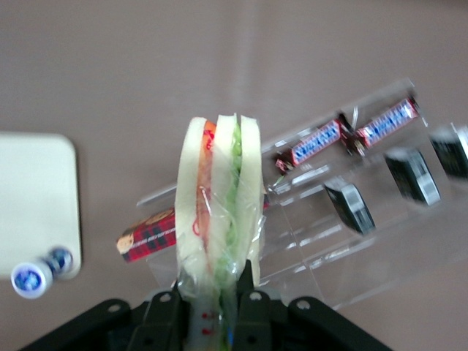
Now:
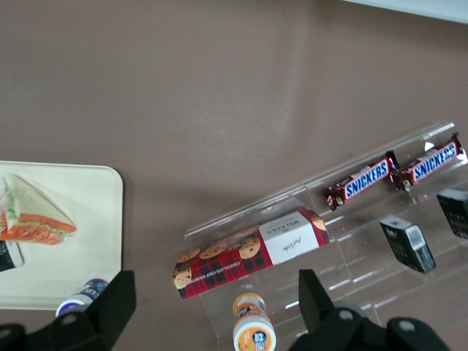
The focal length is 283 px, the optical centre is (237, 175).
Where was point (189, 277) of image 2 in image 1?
[131, 241]
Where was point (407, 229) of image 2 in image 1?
[345, 191]
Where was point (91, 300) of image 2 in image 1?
[45, 266]
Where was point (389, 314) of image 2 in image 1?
[347, 279]
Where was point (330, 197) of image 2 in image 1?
[278, 161]
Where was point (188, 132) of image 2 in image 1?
[137, 100]
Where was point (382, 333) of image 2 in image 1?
on the gripper
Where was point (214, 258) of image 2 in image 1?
[156, 223]
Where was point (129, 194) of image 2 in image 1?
[83, 164]
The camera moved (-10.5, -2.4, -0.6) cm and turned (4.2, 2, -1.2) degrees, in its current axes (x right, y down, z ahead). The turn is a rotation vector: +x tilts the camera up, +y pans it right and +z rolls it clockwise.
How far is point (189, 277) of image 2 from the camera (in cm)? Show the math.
In image 1: (131, 241)
Lens distortion: small
With the camera's turn undone = (131, 241) rotated by (-4.2, -2, 1.2) degrees = (116, 262)
Disparity in x = 116 − 189 = -73 px
Pixels from centre = 116 − 237 = -121 px
Depth = (focal length × move right − pixels from centre × move ahead) / disparity = (283 × (-10.5) − (-121) × (-0.6)) / (-73) = (-2971.5 − 72.6) / (-73) = -3044.1 / (-73) = 41.7 cm
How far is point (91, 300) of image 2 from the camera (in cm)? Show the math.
In image 1: (45, 266)
Lens distortion: small
With the camera's turn undone = (45, 266) rotated by (-4.2, -2, 1.2) degrees = (23, 288)
Disparity in x = 23 − 91 = -68 px
Pixels from centre = 23 − 237 = -214 px
Depth = (focal length × move right − pixels from centre × move ahead) / disparity = (283 × (-10.5) − (-214) × (-0.6)) / (-68) = (-2971.5 − 128.4) / (-68) = -3099.9 / (-68) = 45.6 cm
